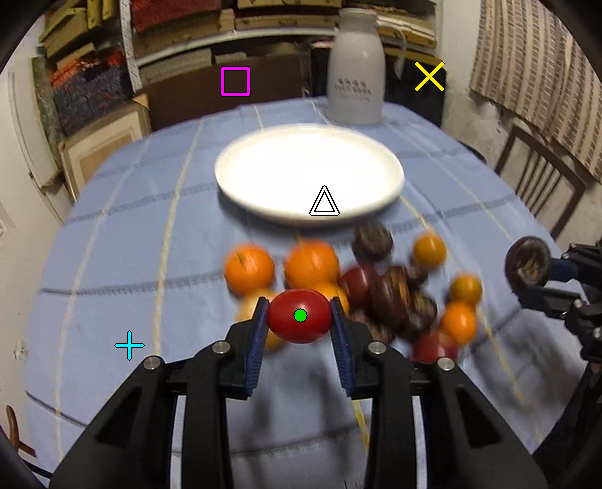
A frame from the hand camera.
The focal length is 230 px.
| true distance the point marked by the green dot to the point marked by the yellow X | 1.70m. |
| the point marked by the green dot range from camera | 0.10m. |
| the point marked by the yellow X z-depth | 1.02m. |
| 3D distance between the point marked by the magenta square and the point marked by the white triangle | 1.07m. |
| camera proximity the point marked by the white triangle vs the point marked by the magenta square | The point marked by the white triangle. |
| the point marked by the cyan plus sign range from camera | 0.16m. |
